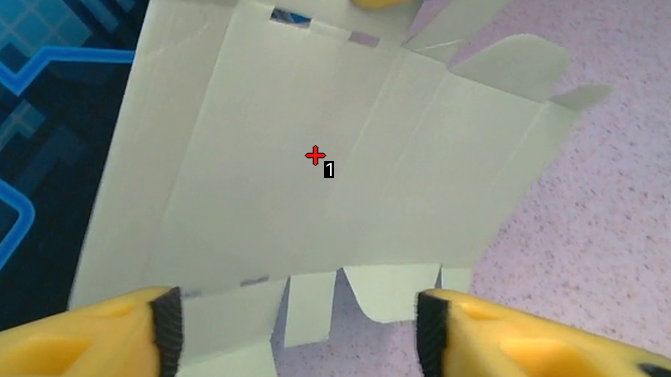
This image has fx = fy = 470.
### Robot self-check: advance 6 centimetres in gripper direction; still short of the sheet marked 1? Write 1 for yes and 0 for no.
1

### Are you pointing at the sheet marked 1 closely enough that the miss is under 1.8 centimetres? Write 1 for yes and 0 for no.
0

